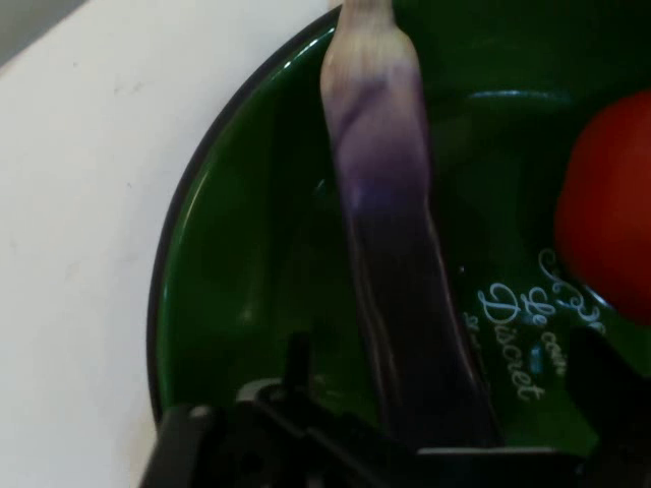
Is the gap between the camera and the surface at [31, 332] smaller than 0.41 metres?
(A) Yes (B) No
A
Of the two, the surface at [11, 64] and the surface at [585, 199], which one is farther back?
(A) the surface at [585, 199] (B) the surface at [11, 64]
B
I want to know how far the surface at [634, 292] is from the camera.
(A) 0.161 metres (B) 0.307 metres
A
